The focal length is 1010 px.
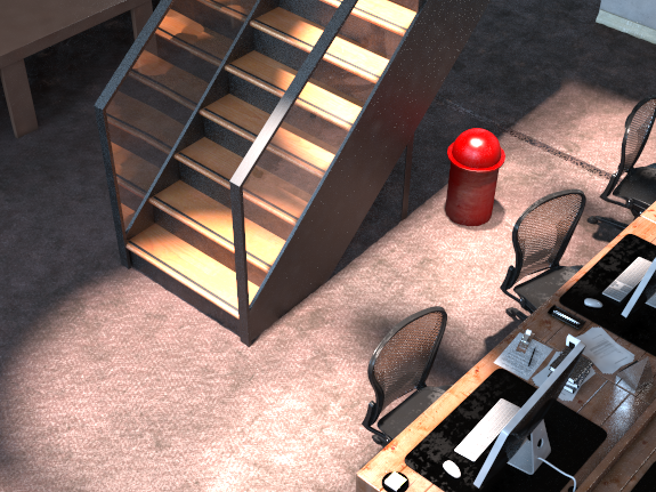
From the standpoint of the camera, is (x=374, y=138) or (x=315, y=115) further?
(x=374, y=138)

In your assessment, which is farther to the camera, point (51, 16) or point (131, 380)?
point (51, 16)

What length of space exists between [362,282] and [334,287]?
0.65 ft

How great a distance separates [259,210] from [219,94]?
137cm

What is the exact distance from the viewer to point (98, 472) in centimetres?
572

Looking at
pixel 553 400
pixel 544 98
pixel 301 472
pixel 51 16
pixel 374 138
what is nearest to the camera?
pixel 553 400

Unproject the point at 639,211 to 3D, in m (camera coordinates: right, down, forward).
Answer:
(2.20, -0.24, 7.05)

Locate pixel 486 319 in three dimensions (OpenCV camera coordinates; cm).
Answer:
(106, 49, 668)

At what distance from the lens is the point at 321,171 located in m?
6.29

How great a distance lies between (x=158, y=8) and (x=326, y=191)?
150cm

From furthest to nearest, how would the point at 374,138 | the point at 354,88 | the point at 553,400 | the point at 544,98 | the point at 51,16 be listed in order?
1. the point at 544,98
2. the point at 51,16
3. the point at 374,138
4. the point at 354,88
5. the point at 553,400

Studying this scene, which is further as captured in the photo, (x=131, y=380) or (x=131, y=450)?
(x=131, y=380)

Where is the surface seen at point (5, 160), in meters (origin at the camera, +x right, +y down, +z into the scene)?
(-2.47, -0.65, 7.94)

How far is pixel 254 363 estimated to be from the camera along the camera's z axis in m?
6.36

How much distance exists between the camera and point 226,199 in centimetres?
681

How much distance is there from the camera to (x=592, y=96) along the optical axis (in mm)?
8803

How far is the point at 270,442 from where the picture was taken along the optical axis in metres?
5.90

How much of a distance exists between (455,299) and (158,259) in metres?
2.01

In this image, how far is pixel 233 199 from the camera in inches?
226

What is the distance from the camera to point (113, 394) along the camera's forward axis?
6161 mm

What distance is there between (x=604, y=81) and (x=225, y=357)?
460cm

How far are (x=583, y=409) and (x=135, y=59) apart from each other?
3.33m

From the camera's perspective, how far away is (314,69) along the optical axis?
570 cm
